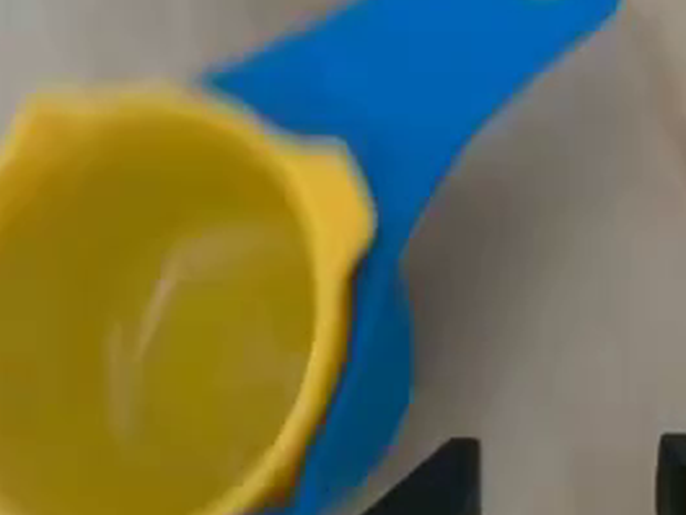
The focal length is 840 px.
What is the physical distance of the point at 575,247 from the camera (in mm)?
166

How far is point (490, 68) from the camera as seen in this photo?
138 millimetres

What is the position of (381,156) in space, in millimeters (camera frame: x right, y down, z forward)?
(7, -16, 135)

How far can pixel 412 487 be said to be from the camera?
3.42 inches

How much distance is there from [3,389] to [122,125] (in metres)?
0.050

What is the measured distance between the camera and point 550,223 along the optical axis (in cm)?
16.9

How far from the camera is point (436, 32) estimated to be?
0.142 m

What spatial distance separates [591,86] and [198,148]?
0.083m

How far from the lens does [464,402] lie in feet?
0.542

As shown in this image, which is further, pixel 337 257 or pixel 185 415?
pixel 185 415

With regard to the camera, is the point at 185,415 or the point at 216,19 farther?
the point at 216,19

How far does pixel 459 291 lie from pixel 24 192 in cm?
8.0

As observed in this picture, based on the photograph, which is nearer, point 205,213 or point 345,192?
point 345,192

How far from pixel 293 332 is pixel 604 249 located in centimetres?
6.3

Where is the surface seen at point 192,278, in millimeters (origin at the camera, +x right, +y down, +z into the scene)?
(-28, 4, 167)

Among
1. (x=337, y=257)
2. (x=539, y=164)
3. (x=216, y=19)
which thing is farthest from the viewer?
(x=216, y=19)

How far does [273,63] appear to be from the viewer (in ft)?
0.480

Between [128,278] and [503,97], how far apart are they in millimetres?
78

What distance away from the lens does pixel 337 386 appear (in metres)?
0.125

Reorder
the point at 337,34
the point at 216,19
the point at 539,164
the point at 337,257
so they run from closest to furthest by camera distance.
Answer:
the point at 337,257, the point at 337,34, the point at 539,164, the point at 216,19

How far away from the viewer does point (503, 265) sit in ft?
0.560

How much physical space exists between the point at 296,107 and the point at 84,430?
7.0 centimetres

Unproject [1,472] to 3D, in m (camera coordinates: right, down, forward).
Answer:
(-0.054, 0.035, 0.144)
